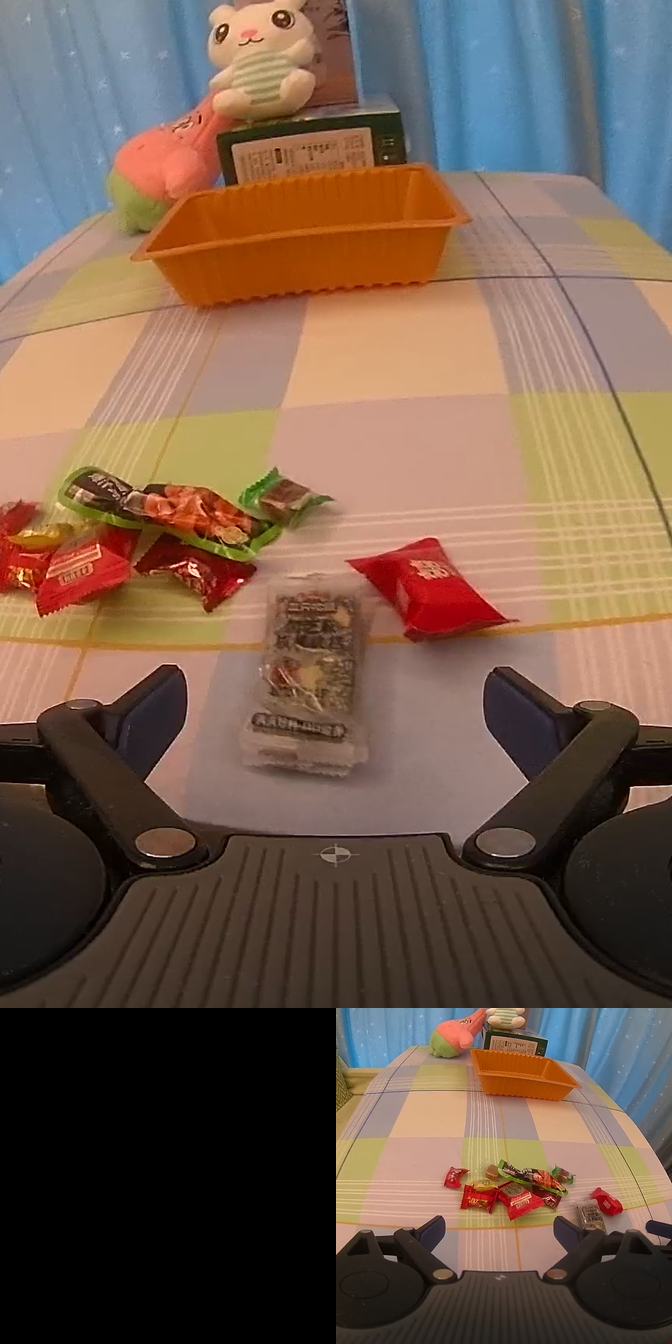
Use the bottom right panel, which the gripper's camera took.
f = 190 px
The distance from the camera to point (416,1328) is 0.035 m.
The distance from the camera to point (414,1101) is 0.394 m.
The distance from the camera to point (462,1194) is 0.260 m.
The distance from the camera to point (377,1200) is 0.241 m.
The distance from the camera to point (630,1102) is 0.945 m.
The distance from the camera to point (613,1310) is 0.039 m.
